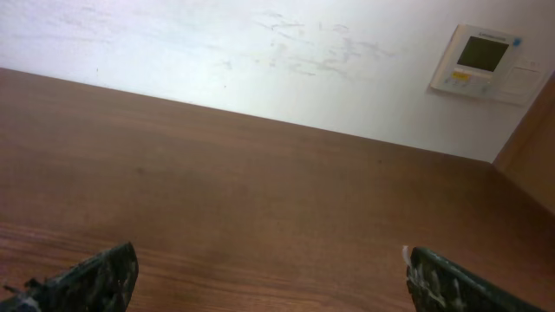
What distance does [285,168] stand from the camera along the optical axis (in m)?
0.462

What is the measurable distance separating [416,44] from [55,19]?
694 millimetres

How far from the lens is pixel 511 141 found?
2.072 feet

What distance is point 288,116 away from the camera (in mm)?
620

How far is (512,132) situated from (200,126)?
68.2 centimetres

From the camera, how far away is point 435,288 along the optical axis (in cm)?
7.9

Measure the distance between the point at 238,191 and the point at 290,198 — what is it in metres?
0.073

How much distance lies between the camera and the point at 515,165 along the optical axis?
612 mm

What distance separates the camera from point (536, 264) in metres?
0.380

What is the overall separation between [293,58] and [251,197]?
1.030 ft

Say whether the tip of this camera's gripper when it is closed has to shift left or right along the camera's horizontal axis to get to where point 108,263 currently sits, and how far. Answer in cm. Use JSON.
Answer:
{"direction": "left", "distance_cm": 4.7}

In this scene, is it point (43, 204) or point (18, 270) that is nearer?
point (18, 270)

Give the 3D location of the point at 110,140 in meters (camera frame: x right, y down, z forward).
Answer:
(-0.251, -0.023, 0.427)

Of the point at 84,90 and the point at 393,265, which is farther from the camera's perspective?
the point at 84,90

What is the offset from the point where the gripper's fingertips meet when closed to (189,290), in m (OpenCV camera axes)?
(-0.077, 0.087, 0.157)

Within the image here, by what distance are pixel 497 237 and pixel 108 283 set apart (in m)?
0.513

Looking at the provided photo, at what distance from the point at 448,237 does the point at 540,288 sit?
0.106 metres

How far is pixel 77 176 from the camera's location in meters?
0.348

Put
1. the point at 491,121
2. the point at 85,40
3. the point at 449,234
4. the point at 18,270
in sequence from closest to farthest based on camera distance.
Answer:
the point at 18,270 < the point at 449,234 < the point at 85,40 < the point at 491,121

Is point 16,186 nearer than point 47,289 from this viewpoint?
No

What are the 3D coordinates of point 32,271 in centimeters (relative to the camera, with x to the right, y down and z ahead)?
(-20.7, 9.9, 23.9)

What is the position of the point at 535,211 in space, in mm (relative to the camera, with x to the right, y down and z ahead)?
(472, 102, 506)

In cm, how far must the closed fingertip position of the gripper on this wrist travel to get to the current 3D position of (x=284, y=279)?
20.8

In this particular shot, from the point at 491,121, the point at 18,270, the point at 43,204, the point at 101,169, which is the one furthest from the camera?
the point at 491,121

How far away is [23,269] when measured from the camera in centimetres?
23.9

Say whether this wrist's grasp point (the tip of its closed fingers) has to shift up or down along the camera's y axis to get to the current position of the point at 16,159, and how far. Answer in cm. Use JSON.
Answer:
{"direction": "up", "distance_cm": 3.1}

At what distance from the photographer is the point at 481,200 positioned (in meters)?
0.501
